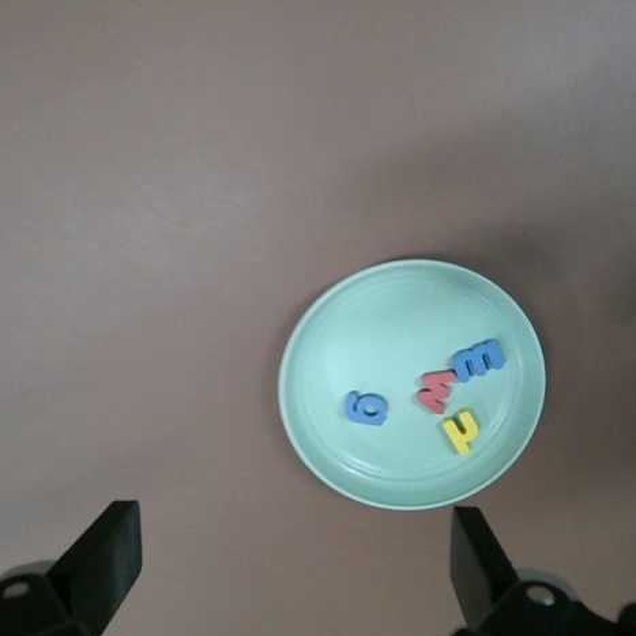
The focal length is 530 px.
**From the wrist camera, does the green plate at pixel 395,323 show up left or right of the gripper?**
Right

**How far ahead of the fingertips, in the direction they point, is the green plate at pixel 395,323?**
Roughly 25 centimetres

